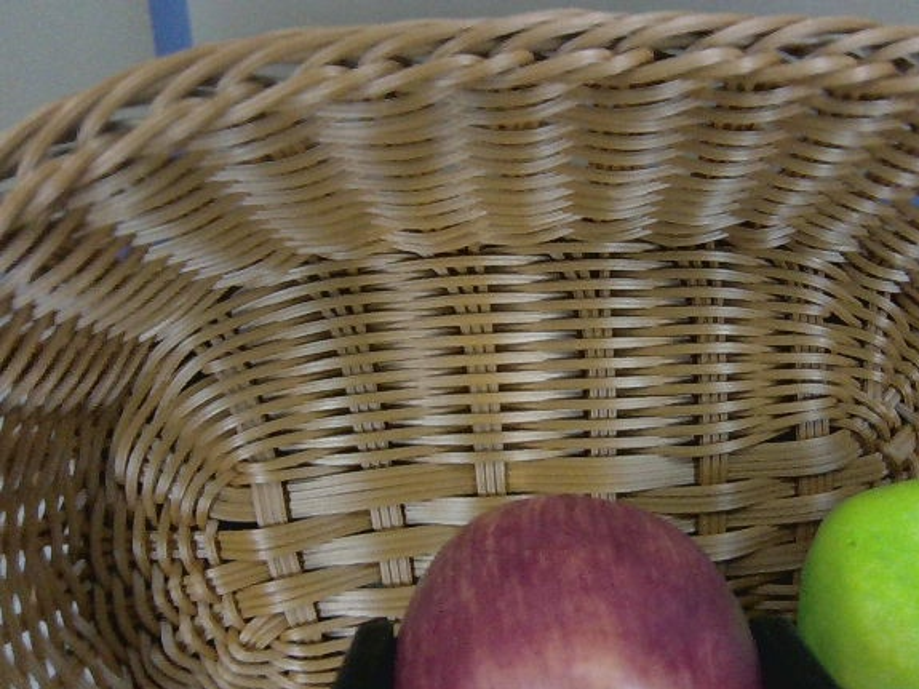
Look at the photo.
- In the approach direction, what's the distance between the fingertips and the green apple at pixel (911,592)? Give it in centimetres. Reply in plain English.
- 1.8 cm.
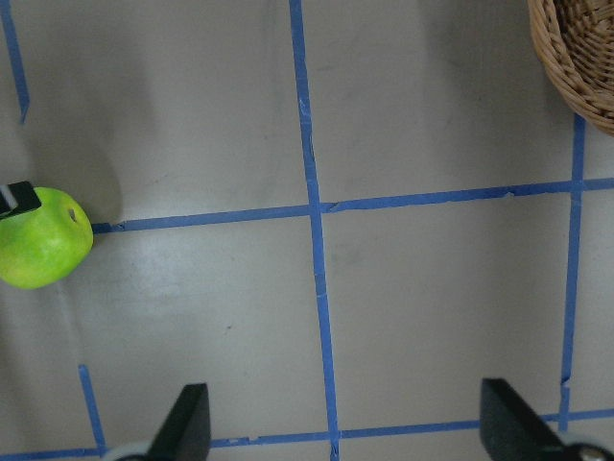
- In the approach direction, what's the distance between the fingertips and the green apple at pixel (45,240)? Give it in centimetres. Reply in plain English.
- 19.0 cm.
